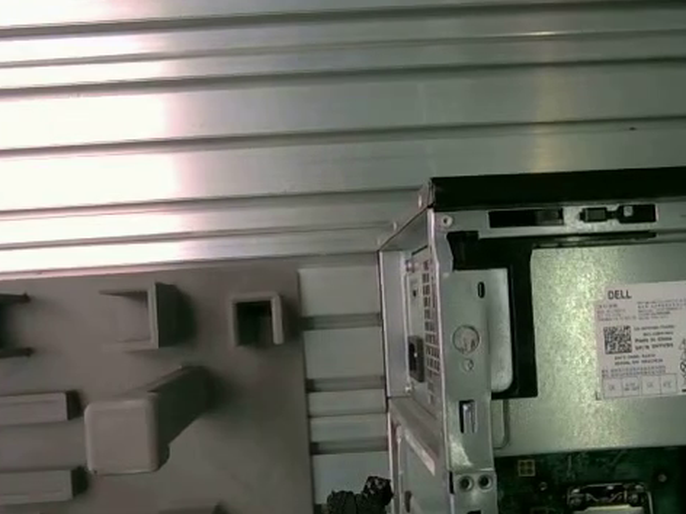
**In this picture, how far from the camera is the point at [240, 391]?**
354mm.

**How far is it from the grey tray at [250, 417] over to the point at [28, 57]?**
274mm.

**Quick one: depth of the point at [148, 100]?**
373mm.

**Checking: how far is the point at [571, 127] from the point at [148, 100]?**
276mm.

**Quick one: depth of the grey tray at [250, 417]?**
353mm.

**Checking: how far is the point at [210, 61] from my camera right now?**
378mm.

